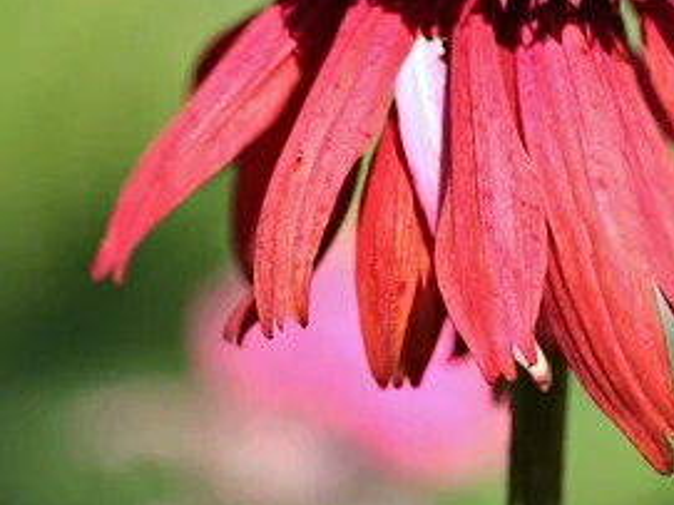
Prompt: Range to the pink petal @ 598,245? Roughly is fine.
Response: 20 cm.

